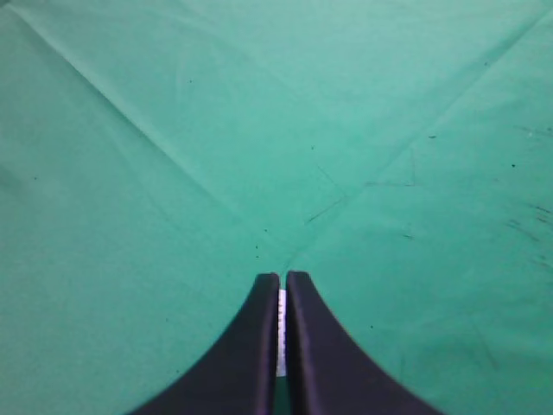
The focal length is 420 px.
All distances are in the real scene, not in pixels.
Point (x=297, y=96) and point (x=287, y=188) sit about 8.0 cm from each other.
As far as I can tell, point (x=183, y=322) is 23.5 cm from the camera.
The estimated depth of point (x=168, y=332) from the camera is 23.3 cm.
In this image, the depth of point (x=200, y=355) is roughly 22.6 cm.
In camera coordinates, point (x=536, y=329) has a depth of 22.6 cm.
As far as I can tell, point (x=287, y=188) is 27.6 cm from the camera.
Relative to the camera, point (x=441, y=15) sits at a depth of 35.5 cm.
